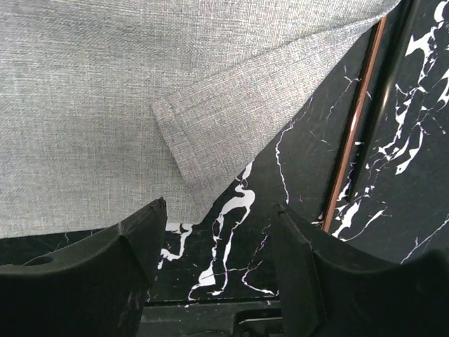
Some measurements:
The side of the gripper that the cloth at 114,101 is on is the left.
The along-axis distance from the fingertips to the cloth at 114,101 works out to 5 cm.
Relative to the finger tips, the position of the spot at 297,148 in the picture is higher.
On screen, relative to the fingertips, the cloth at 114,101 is higher.
